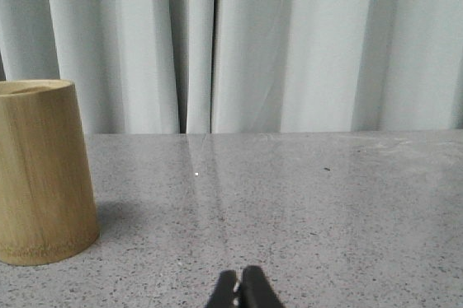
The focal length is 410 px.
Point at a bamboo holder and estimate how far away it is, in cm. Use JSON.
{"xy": [35, 185], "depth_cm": 28.5}
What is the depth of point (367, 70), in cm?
64.6
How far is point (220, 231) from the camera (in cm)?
35.6
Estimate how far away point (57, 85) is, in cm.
33.0
